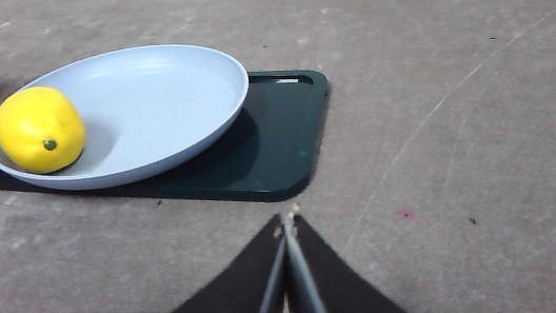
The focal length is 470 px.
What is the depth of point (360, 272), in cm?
25.6
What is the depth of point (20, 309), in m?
0.257
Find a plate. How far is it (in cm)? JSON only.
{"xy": [155, 104], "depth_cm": 39.7}
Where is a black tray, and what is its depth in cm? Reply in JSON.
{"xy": [262, 161], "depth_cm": 33.2}
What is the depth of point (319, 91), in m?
0.396
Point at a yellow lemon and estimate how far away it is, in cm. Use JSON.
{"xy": [40, 133], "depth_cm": 30.4}
